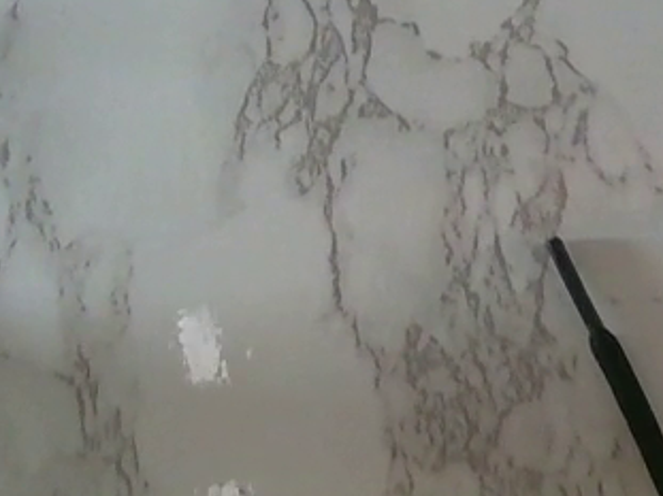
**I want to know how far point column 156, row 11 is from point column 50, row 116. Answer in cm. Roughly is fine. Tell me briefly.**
Roughly 3cm in a straight line.

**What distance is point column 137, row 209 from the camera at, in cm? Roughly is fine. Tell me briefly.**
Somewhere near 16cm.

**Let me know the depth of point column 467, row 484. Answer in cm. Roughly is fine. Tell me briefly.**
Somewhere near 13cm.

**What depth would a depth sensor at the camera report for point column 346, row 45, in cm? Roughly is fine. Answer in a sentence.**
It's roughly 15cm from the lens.

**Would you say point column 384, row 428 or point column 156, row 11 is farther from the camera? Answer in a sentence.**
That would be point column 156, row 11.

